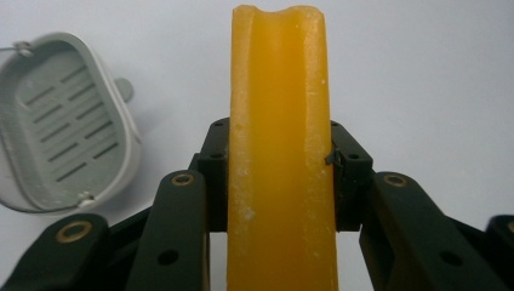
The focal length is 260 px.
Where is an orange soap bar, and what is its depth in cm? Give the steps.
Location: (283, 257)
Endpoints: (229, 148), (330, 148)
Apparent size = 330 - 229 = 101 px
Physical size ≈ 3.2 cm
Distance from the camera = focal length · physical size / apparent size = 260 · 3.2 / 101 = 8.2 cm
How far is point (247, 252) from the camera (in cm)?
7.7
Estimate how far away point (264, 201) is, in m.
0.08
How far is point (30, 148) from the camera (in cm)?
18.6
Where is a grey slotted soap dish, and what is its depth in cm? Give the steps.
Location: (70, 136)
Endpoints: (70, 35), (70, 207)
Apparent size = 207 - 35 = 172 px
Physical size ≈ 12.3 cm
Distance from the camera = focal length · physical size / apparent size = 260 · 12.3 / 172 = 18.6 cm
